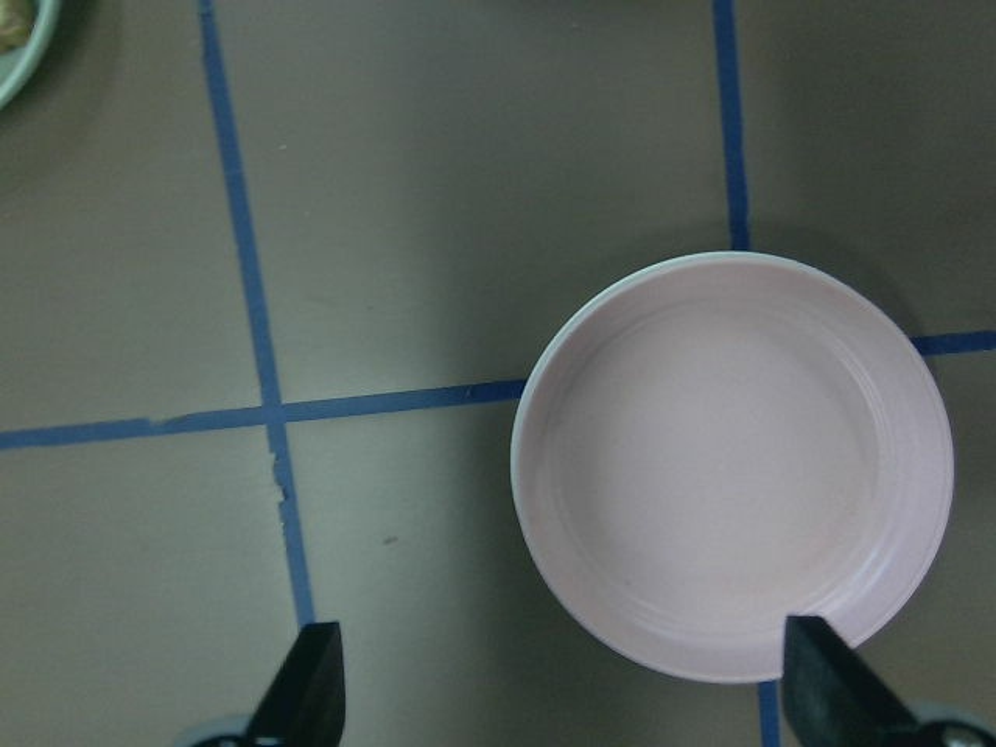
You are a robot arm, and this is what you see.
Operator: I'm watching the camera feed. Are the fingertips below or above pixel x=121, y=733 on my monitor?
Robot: Above.
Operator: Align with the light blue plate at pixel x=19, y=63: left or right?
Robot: Left.
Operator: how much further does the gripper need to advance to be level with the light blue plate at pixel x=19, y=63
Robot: 0.216 metres.
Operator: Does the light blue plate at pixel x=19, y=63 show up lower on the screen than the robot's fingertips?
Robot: No.
